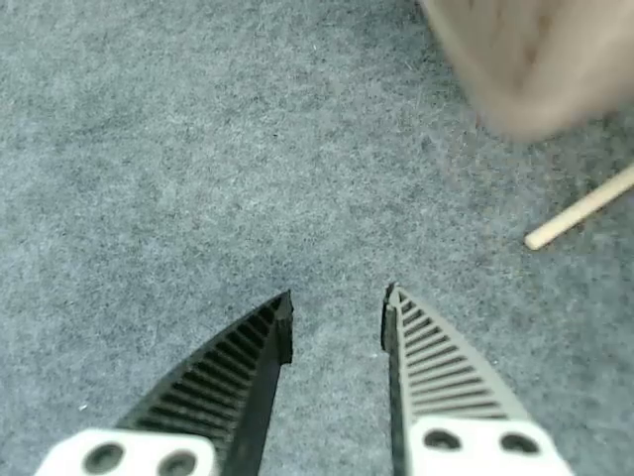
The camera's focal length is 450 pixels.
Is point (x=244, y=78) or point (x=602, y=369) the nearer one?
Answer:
Point (x=602, y=369)
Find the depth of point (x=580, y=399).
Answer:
0.147 m
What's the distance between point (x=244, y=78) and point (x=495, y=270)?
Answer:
0.128 m
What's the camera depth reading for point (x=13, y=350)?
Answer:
0.190 m
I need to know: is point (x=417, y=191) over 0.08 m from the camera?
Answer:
Yes
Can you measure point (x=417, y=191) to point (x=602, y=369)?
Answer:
0.086 m
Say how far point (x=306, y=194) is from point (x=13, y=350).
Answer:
0.141 m
